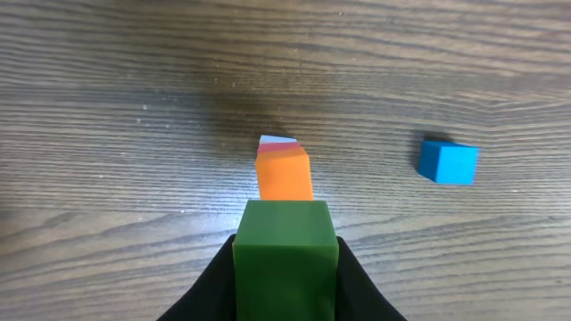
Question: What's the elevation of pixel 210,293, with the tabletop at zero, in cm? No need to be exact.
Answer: About 16 centimeters

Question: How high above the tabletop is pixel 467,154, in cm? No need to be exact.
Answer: About 3 centimeters

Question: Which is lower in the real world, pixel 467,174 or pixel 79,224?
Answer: Pixel 79,224

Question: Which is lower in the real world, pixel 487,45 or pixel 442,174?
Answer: Pixel 487,45

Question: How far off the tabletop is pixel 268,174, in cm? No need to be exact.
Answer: About 7 centimeters

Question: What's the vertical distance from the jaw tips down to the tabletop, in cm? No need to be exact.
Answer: About 12 centimeters

